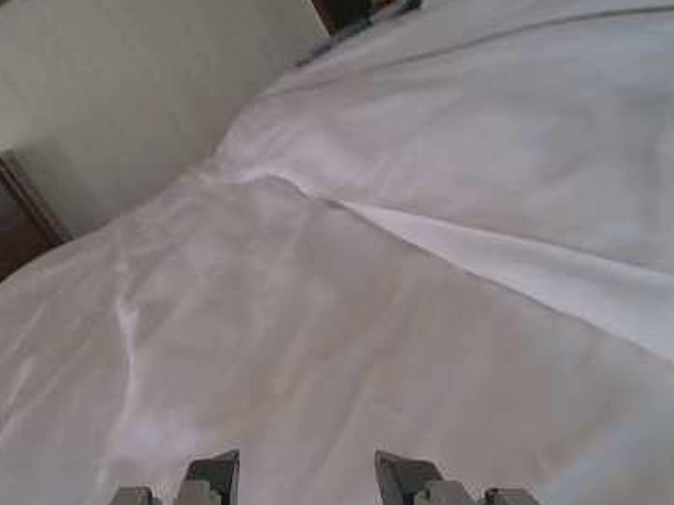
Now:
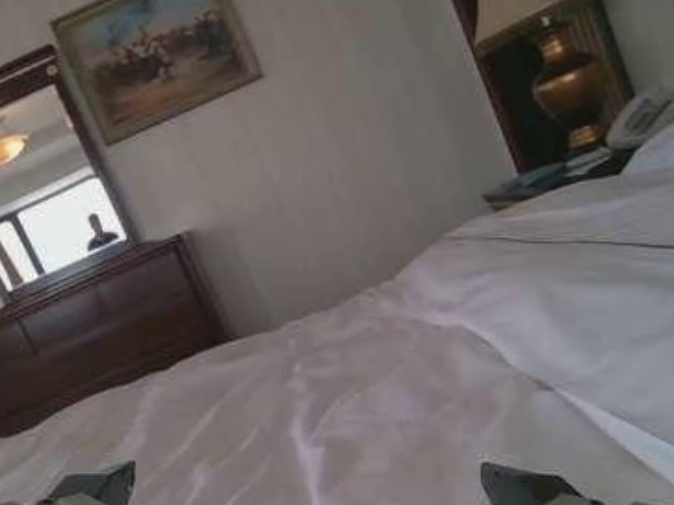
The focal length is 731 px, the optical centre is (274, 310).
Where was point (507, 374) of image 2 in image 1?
[304, 203]
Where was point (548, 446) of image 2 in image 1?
[336, 253]
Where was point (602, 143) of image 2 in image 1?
out of view
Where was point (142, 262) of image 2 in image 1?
out of view
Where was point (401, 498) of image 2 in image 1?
[207, 332]
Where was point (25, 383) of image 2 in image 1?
out of view
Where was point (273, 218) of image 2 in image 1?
[96, 122]
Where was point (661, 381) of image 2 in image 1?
[424, 167]
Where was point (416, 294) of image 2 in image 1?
[230, 160]
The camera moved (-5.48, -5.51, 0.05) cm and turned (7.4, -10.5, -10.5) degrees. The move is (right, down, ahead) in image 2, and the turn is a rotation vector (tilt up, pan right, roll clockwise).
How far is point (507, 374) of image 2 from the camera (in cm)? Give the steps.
Same point in image 1: (304, 203)
Lens distortion: small
Corrected for the turn = (304, 203) rotated by (-7.4, 10.5, 10.5) degrees = (450, 316)
Parallax in y = 316 - 374 = -58 px
Pixels from centre = 316 - 310 = 6 px
Depth = (focal length * move down - pixels from centre * move ahead) / parallax = (731 * (-5.51) - 6 * 0.05) / (-58) = (-4027.81 - 0.3) / (-58) = -4028.11 / (-58) = 69.5 cm
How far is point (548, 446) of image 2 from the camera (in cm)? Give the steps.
Same point in image 1: (336, 253)
Lens distortion: small
Corrected for the turn = (336, 253) rotated by (-7.4, 10.5, 10.5) degrees = (475, 372)
Parallax in y = 372 - 446 = -74 px
Pixels from centre = 372 - 310 = 62 px
Depth = (focal length * move down - pixels from centre * move ahead) / parallax = (731 * (-5.51) - 62 * 0.05) / (-74) = (-4027.81 - 3.1) / (-74) = -4030.91 / (-74) = 54.5 cm
